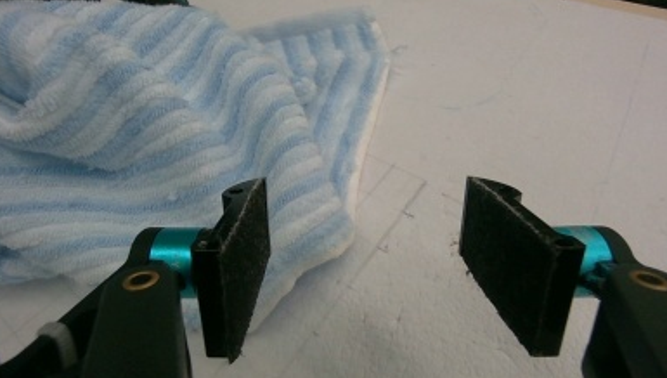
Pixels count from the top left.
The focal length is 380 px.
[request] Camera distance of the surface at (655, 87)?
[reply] About 24.1 centimeters
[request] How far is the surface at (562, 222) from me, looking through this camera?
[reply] About 17.5 centimeters
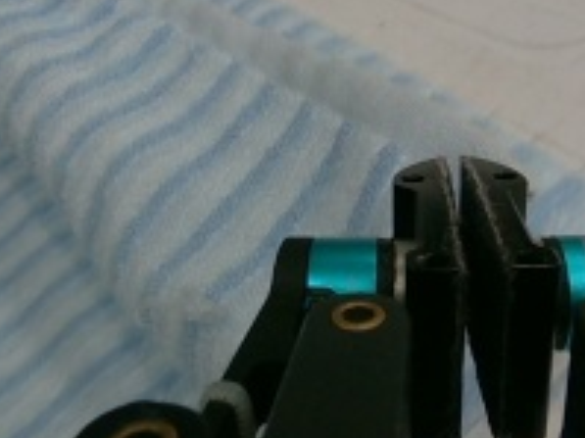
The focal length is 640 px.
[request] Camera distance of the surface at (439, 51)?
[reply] About 24.3 centimeters
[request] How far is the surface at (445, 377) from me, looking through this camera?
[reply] About 7.8 centimeters
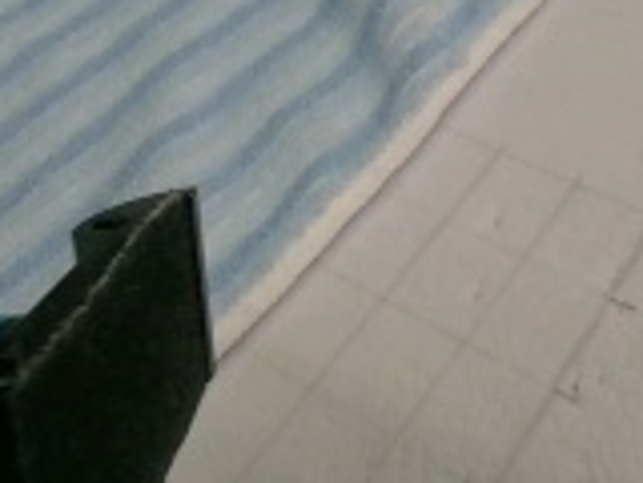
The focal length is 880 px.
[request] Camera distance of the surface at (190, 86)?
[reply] About 22.5 centimeters
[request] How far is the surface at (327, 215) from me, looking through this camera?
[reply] About 19.2 centimeters
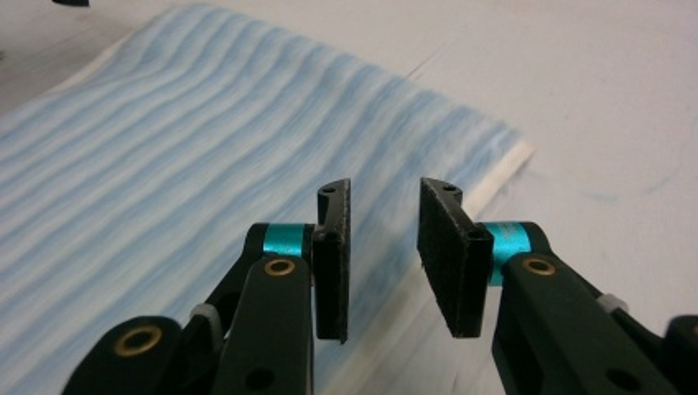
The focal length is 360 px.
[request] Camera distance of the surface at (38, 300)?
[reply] About 14.7 centimeters
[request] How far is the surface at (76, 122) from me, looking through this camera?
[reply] About 21.7 centimeters
